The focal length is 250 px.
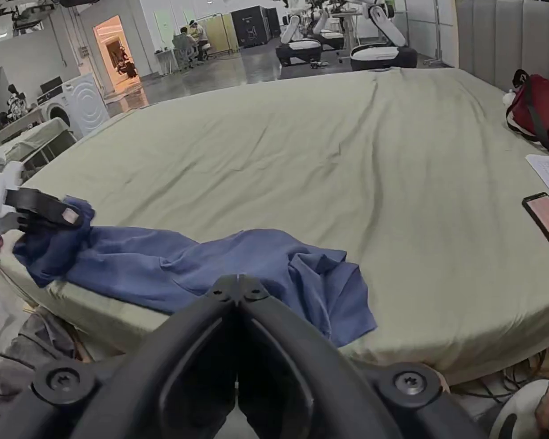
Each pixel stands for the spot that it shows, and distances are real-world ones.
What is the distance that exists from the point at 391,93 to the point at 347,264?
2.300 ft

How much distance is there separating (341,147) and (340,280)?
339 millimetres

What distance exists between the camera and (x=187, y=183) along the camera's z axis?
500mm

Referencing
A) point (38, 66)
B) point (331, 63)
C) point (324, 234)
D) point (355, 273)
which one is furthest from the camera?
point (38, 66)

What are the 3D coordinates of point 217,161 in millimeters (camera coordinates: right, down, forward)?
(-128, -130, 552)

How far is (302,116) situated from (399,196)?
1.347ft

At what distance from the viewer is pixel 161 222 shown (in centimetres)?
41.7

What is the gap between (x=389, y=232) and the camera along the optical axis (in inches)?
13.02

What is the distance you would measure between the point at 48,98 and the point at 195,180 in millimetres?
2975

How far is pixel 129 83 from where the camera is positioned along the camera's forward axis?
5.96 m

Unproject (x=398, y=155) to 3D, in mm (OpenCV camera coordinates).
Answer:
(248, -115, 454)

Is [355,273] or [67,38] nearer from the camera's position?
[355,273]

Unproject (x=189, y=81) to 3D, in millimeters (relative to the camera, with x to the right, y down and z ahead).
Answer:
(-1654, -2719, 4282)

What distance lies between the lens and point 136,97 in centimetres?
442.1

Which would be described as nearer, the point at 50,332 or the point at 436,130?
the point at 50,332

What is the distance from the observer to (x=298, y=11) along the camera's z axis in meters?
2.78

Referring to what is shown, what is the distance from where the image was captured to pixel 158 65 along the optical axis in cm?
562.3

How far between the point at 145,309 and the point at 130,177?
1.327 feet

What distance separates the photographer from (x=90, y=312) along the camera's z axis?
11.86 inches

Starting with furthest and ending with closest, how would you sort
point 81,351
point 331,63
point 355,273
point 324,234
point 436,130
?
point 331,63
point 436,130
point 81,351
point 324,234
point 355,273

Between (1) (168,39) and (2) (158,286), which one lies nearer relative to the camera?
(2) (158,286)

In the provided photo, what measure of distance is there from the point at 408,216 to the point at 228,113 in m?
0.69

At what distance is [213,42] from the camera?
639.8 centimetres
